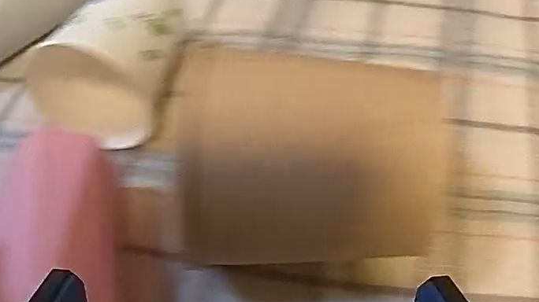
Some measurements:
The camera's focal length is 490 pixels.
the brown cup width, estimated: 8.8cm
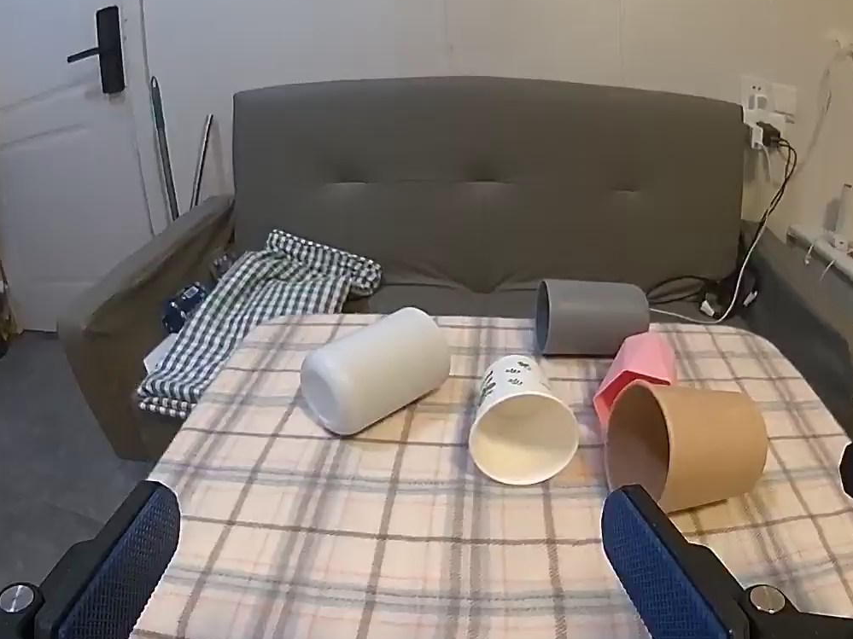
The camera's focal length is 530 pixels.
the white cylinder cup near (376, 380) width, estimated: 6.9cm
